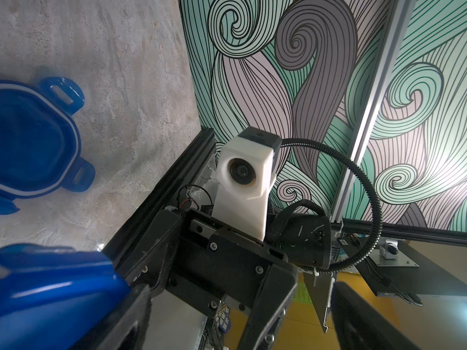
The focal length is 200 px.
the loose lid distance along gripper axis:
8.5 centimeters
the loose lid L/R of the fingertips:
left
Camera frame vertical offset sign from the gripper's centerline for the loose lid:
up
